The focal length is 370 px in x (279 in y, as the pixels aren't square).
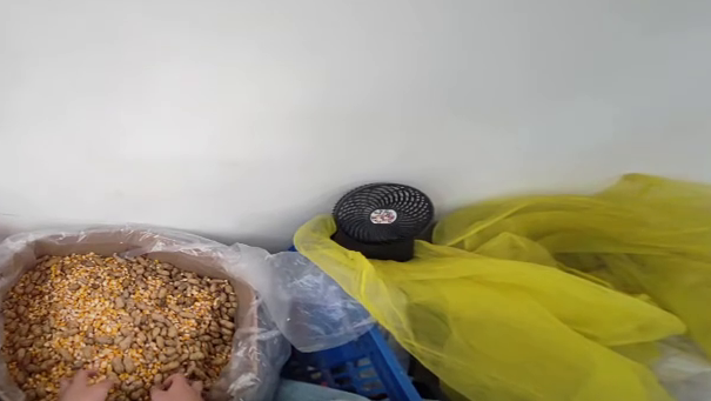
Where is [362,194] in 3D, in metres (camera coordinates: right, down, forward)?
(0.010, -0.011, 0.736)

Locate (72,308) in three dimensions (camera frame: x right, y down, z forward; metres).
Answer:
(-0.420, 0.241, 0.484)

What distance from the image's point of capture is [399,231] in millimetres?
766

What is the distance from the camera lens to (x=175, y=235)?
0.659 meters

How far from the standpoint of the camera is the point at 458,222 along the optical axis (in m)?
0.832

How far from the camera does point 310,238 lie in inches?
26.10

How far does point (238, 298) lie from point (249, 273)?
0.104 m

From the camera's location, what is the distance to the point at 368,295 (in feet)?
1.931

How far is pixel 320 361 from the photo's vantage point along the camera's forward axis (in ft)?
2.195

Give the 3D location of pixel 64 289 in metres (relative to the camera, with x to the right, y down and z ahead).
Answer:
(-0.453, 0.205, 0.503)

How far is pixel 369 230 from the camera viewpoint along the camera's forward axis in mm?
750

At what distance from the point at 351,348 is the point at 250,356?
15.9 cm

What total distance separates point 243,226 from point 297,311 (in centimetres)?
24.2

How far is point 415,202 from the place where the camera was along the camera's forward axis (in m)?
0.752

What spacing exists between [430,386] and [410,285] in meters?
0.223

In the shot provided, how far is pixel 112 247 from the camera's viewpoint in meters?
0.616
